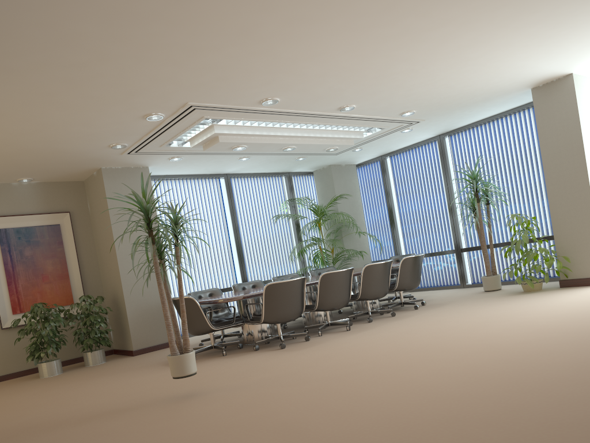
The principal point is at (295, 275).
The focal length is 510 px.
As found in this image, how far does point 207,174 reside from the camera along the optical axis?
997 cm

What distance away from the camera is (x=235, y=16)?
4015 mm

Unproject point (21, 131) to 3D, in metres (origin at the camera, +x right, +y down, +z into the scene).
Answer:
(-3.13, -1.65, 5.82)

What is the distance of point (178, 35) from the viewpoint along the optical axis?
164 inches

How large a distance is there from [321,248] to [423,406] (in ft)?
25.6

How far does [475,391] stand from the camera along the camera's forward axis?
3380 mm

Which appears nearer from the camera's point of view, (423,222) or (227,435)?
(227,435)

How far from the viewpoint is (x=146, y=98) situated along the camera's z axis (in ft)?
17.8

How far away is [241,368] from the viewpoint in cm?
555

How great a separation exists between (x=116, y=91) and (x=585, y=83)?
21.5 feet

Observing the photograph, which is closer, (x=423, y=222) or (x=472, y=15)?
(x=472, y=15)

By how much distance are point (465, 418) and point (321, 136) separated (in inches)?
236

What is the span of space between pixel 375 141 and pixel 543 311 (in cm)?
483

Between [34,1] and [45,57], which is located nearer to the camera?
[34,1]

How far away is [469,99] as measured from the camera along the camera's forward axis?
25.2ft

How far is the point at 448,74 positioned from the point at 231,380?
4.54 m

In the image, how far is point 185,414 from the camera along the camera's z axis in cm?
404

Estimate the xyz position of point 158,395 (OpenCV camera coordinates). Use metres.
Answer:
(-1.33, 1.16, 4.92)

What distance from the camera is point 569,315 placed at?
18.0ft

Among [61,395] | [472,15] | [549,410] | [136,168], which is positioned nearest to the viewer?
[549,410]

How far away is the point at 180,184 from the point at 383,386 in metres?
6.98

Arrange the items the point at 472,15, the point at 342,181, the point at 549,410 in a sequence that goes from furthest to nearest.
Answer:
the point at 342,181 → the point at 472,15 → the point at 549,410

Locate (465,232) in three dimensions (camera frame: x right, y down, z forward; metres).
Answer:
(3.32, -0.84, 9.91)
